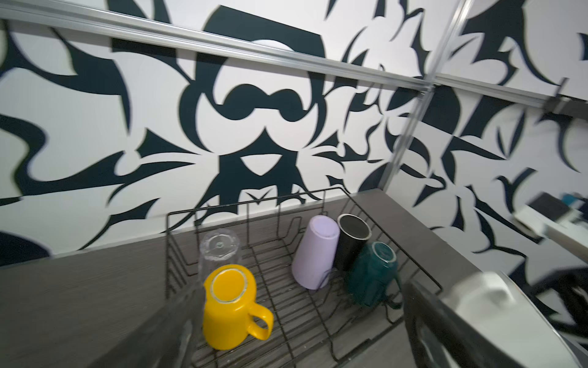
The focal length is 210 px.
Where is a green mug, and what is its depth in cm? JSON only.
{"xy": [374, 270], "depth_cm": 38.4}
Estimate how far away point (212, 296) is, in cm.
28.2
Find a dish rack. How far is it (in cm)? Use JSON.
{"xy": [323, 331], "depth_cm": 39.4}
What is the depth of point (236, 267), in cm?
32.8
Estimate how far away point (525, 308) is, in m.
0.19
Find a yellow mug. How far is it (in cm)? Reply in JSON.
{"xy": [231, 308], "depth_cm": 28.0}
